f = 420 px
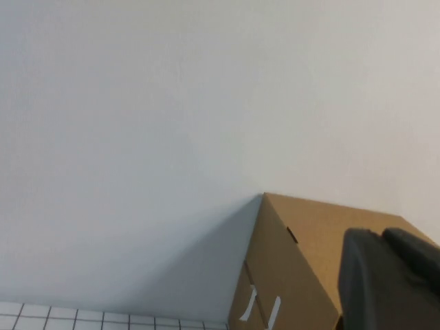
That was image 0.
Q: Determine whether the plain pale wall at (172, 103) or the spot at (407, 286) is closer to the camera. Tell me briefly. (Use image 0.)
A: Looks like the spot at (407, 286).
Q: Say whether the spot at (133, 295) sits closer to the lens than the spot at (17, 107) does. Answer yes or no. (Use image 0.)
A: no
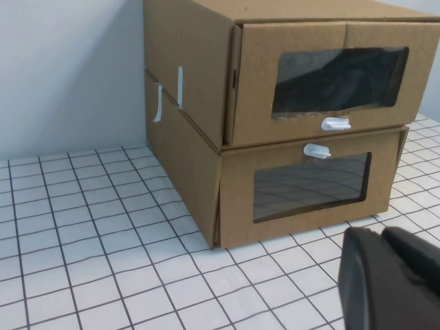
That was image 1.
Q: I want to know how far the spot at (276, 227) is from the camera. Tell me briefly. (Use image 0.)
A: I'd estimate 26 inches.
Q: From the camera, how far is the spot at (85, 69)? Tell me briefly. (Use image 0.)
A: I'd say 24 inches.
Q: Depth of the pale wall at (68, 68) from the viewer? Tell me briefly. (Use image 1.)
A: Close to 28 inches.
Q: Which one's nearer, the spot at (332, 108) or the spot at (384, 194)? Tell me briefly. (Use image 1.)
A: The closer one is the spot at (332, 108).
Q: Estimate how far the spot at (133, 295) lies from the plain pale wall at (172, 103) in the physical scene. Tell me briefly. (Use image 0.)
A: It comes to 14 inches.
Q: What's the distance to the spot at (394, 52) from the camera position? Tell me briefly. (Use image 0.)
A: It's roughly 26 inches from the lens.
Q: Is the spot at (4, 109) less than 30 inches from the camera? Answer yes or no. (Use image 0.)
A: yes
